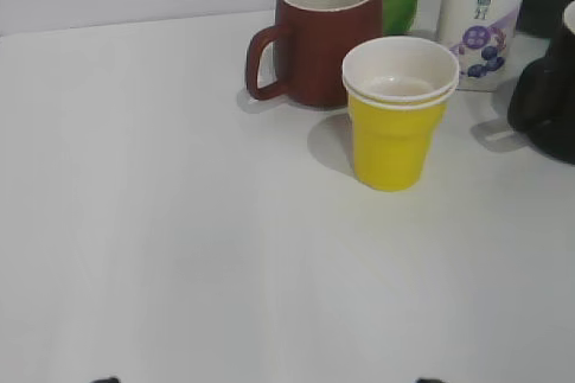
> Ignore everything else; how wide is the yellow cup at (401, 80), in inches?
roughly 2.2 inches
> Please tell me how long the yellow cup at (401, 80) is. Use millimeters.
roughly 100 millimeters
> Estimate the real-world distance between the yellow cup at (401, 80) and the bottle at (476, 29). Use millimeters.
roughly 95 millimeters
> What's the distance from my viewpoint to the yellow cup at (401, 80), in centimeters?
roughly 40.2 centimeters
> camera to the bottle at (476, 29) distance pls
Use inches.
roughly 17.5 inches
